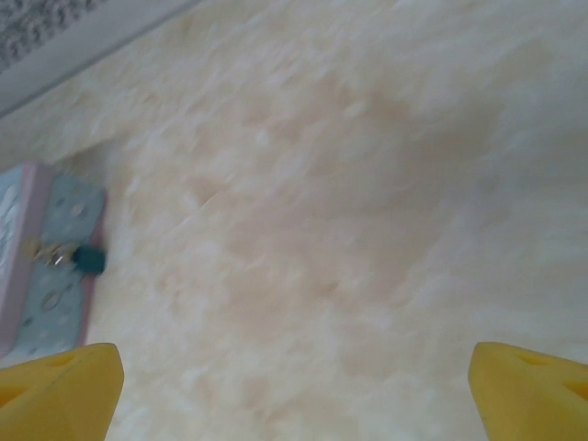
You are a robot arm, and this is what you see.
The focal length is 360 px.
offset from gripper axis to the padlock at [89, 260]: 19.3 cm to the left and 10.6 cm down.
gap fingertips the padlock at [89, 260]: 31.3 cm.
